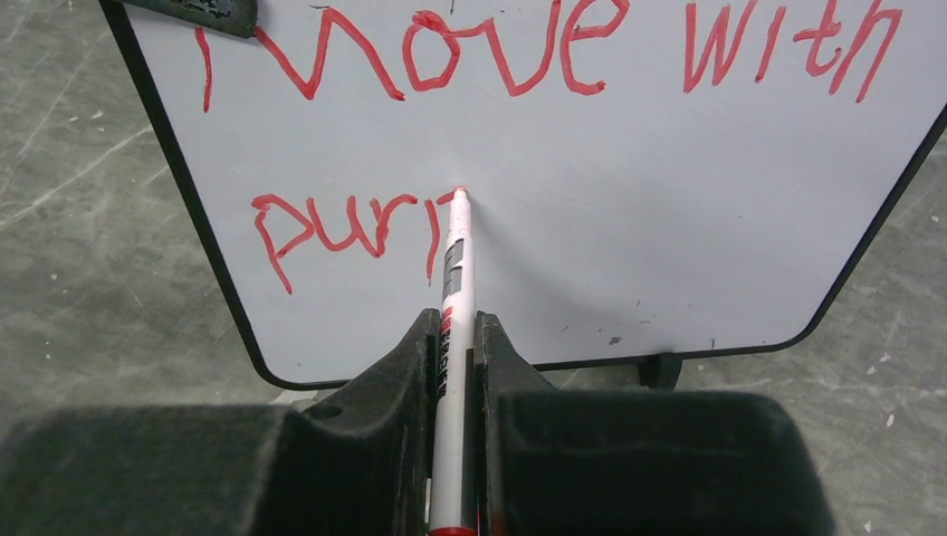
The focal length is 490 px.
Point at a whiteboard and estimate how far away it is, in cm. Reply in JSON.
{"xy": [685, 168], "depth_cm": 19.3}
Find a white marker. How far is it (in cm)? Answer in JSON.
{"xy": [458, 505], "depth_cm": 9.7}
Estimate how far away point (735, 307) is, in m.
0.25
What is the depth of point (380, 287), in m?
0.22
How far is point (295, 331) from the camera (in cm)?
23.1
